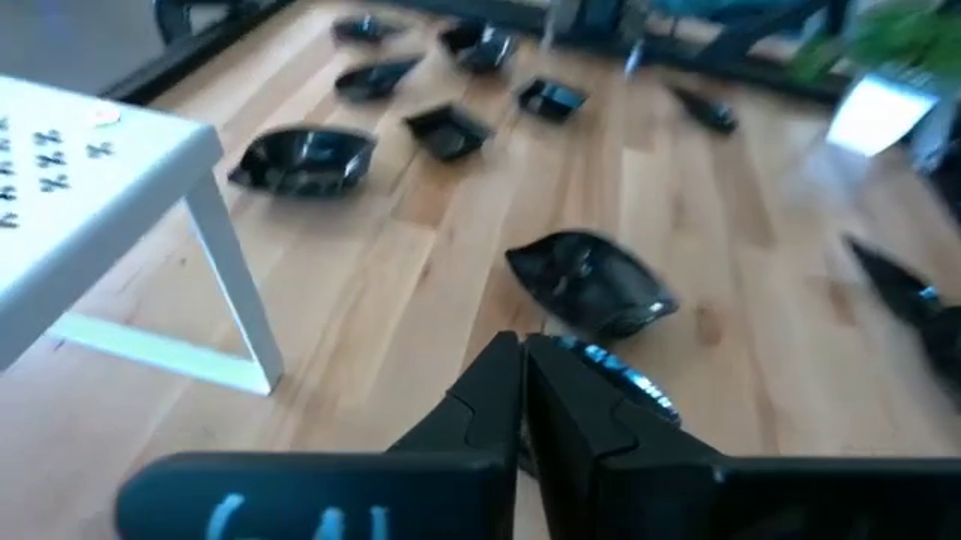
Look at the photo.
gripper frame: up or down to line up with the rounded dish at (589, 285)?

Down

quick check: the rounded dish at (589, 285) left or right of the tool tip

right

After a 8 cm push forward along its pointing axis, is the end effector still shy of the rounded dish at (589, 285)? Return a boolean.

True

